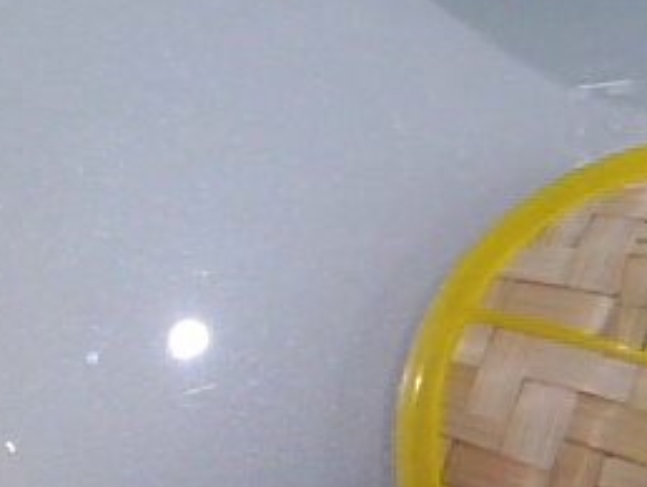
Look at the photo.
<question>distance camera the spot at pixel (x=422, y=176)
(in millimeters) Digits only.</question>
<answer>445</answer>
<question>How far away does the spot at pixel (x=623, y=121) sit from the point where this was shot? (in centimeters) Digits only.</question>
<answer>44.7</answer>
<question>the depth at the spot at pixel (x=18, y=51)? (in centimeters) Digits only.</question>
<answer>50.4</answer>
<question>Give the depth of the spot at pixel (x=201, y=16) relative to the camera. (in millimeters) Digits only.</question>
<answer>500</answer>
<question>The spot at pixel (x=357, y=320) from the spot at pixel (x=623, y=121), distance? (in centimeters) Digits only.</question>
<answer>12.3</answer>
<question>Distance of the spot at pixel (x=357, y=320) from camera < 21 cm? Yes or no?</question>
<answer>No</answer>
